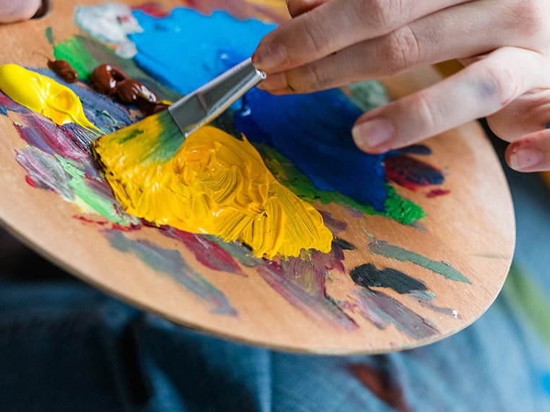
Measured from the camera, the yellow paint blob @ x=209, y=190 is 0.313 meters away.
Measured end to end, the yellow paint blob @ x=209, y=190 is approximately 0.090 meters.
